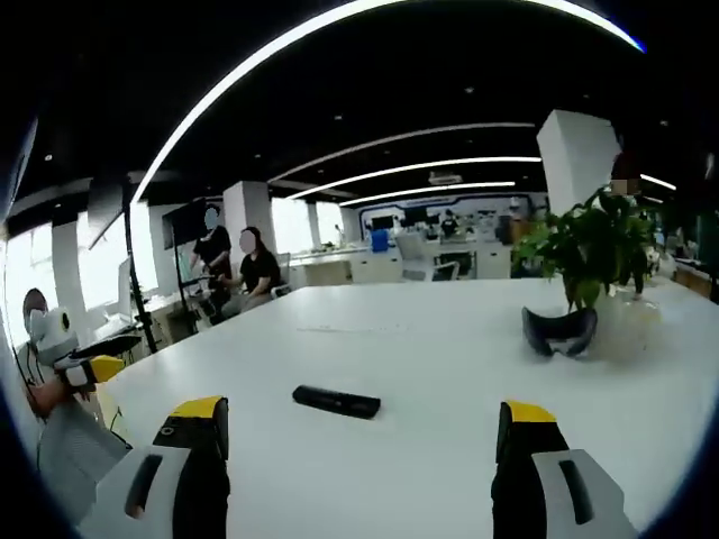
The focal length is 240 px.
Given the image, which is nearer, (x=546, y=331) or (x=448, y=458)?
(x=448, y=458)

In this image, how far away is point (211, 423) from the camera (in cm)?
6.9

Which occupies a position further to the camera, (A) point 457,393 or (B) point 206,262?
(B) point 206,262

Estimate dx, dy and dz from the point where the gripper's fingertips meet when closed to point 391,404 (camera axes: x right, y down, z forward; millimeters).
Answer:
(35, 119, 198)

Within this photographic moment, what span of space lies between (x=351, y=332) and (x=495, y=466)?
0.493m

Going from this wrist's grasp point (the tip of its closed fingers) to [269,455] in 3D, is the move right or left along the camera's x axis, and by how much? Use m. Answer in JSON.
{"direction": "left", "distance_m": 0.130}

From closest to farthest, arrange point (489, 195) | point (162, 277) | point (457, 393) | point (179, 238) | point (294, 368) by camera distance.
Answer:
point (457, 393) → point (294, 368) → point (179, 238) → point (162, 277) → point (489, 195)

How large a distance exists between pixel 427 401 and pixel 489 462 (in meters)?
0.144

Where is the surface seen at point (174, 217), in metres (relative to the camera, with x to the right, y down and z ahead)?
(-1.483, -0.575, 1.402)

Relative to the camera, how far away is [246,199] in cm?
342.2

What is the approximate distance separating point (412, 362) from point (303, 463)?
0.279 m

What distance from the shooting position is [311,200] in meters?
5.042

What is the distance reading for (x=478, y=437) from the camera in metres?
0.225

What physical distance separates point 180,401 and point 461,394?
522 millimetres

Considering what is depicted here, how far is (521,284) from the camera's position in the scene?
0.815 m

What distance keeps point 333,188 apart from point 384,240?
232.6 cm

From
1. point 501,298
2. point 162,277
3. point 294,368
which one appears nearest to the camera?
point 294,368

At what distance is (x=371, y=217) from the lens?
502.2 cm

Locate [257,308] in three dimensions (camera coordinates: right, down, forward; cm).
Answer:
(-47.3, 8.8, 102.2)

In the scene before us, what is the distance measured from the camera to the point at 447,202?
469.2cm

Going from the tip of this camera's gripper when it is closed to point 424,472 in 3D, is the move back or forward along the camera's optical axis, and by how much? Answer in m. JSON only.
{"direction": "forward", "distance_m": 0.068}

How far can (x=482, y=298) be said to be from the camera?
0.742m

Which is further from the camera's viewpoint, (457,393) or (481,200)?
(481,200)

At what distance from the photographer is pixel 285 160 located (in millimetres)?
3111

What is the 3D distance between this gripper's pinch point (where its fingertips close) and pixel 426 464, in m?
0.174

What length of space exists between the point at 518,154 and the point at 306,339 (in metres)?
4.873

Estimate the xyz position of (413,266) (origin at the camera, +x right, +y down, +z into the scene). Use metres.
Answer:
(0.509, -0.214, 2.215)
